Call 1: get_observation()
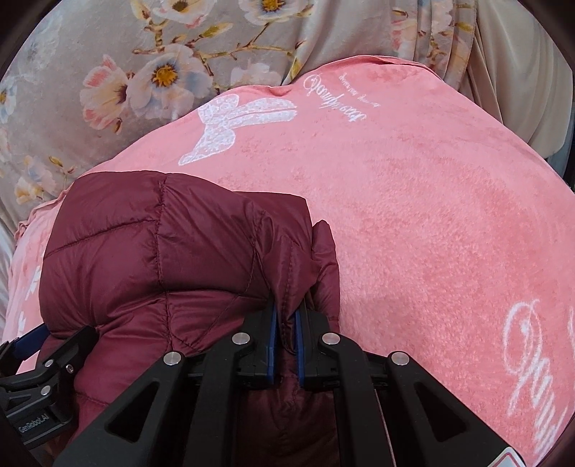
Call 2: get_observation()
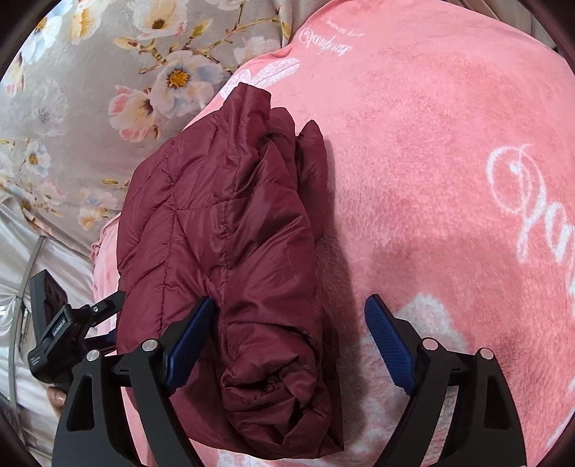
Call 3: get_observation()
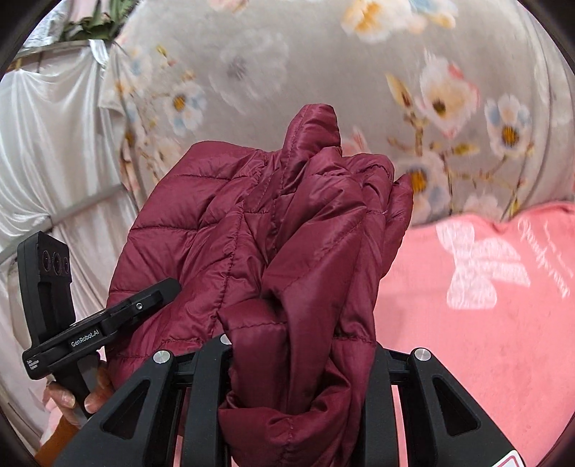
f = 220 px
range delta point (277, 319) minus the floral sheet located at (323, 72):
-274 millimetres
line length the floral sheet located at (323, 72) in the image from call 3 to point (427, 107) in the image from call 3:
229 millimetres
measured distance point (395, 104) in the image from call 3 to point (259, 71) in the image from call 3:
300 millimetres
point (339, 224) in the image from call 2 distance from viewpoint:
141 millimetres
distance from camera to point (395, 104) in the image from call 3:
356 millimetres
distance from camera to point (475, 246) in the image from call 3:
380 millimetres
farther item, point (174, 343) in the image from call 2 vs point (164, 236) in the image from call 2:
point (164, 236) in the image from call 2
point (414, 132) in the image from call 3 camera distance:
379 millimetres
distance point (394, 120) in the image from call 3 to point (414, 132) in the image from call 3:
52 millimetres
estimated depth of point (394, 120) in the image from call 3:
378 millimetres
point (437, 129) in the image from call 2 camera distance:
118 millimetres
